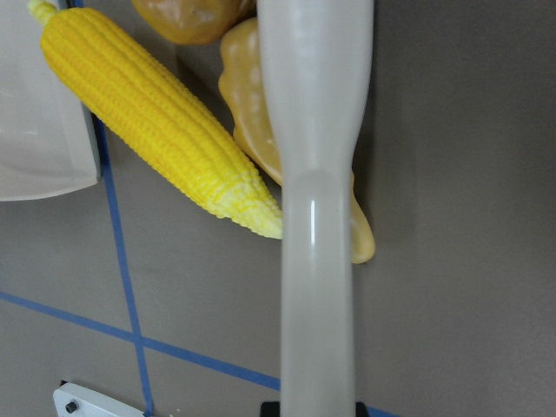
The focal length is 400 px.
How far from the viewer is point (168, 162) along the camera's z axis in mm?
216

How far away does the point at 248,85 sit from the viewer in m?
0.199

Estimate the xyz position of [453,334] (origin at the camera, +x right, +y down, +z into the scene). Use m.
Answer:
(0.092, 0.067, 0.211)

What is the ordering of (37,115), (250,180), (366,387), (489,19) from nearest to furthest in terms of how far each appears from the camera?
1. (489,19)
2. (250,180)
3. (366,387)
4. (37,115)

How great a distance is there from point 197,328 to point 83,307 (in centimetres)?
13.7

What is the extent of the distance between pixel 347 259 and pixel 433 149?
3.23 inches

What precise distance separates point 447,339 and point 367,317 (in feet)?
0.144

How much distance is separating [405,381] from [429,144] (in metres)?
0.137

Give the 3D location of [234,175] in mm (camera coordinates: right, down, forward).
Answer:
(-24, -16, 210)

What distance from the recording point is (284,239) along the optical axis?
5.86 inches

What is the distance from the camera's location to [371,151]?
20.5 centimetres

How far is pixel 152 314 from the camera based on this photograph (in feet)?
1.071

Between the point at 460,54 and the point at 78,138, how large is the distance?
0.864ft

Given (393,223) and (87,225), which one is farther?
(87,225)

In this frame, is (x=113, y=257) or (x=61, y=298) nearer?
(x=113, y=257)

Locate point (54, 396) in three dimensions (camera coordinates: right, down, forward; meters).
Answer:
(-0.236, 0.199, 0.420)

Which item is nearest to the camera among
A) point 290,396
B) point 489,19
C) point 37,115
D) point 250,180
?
point 290,396

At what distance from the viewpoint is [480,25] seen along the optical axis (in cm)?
16.9

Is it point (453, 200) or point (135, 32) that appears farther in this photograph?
point (135, 32)

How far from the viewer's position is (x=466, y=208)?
191mm

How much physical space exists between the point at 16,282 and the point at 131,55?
0.323m

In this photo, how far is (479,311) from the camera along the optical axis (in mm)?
201

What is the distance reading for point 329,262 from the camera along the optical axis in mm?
141
